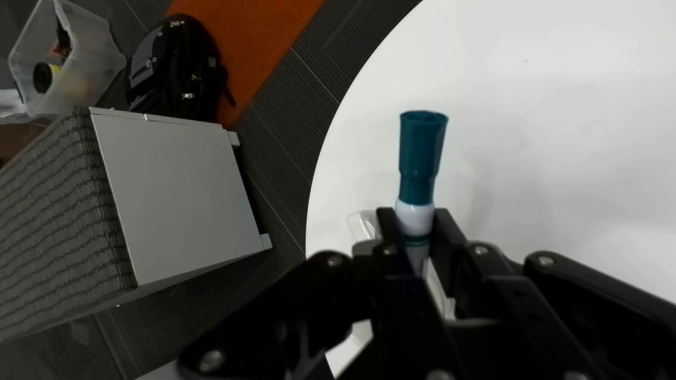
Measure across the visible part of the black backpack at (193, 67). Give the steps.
Real size ≈ 34.4 cm
Opposite edges: (130, 59), (227, 72)
Apparent size = √((227 − 130)² + (72 − 59)²) = 98 px
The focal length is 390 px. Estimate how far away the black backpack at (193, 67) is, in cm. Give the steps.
Distance from the camera = focal length × real size / apparent size = 390 × 34.4 / 98 = 136.9 cm
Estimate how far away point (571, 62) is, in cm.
32.0
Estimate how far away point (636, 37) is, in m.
0.300
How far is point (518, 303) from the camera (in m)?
0.093
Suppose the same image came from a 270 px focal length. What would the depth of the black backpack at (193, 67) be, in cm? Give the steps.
Distance from the camera = focal length × real size / apparent size = 270 × 34.4 / 98 = 94.8 cm
